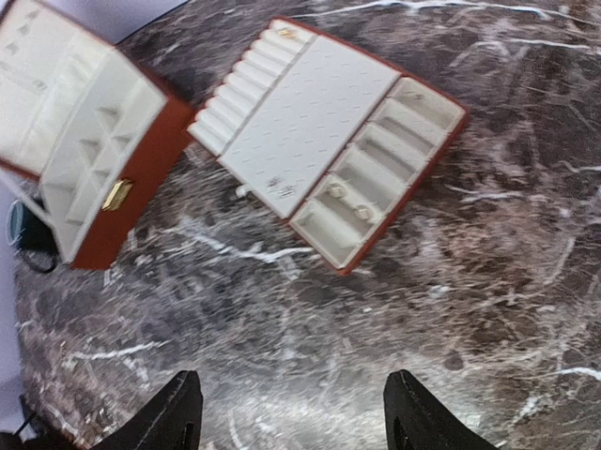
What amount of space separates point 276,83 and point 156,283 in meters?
0.239

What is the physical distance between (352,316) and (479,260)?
0.346ft

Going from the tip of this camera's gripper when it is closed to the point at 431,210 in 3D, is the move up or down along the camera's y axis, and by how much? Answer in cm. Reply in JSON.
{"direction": "up", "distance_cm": 6.3}

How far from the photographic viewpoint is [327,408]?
23.7cm

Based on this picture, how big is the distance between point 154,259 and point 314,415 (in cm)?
22.9

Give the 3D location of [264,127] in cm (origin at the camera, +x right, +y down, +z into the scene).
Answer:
(-2.3, -8.3, 26.5)

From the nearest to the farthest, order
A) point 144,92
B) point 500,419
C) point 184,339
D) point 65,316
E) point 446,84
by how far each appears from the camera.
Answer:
point 500,419 → point 446,84 → point 184,339 → point 144,92 → point 65,316

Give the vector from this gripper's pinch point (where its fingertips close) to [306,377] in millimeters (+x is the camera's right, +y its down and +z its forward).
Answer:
(12, 74, 154)

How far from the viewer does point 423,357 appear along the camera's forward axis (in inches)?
8.39

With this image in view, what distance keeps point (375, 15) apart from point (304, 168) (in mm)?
176

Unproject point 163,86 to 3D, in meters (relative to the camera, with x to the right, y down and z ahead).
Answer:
(-0.139, -0.151, 0.309)

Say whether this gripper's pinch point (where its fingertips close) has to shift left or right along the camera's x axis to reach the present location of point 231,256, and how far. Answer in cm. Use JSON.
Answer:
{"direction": "left", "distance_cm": 5.5}

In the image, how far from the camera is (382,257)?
0.775 ft

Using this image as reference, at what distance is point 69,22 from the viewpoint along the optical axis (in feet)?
0.943

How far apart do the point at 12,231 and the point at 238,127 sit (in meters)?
0.402

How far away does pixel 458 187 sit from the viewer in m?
0.218

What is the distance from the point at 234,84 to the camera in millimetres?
289

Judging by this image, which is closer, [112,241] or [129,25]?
[112,241]

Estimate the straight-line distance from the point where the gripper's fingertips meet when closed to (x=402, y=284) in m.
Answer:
0.157

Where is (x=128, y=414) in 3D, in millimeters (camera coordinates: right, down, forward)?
(-212, 246, 331)

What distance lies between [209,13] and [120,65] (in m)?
0.137

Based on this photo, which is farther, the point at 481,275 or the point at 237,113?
the point at 237,113

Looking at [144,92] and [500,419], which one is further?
[144,92]

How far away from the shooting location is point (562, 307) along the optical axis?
0.570 feet

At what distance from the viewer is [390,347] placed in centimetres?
22.4

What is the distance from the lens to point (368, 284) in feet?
0.781

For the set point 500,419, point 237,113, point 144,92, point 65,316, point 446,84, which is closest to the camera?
point 500,419
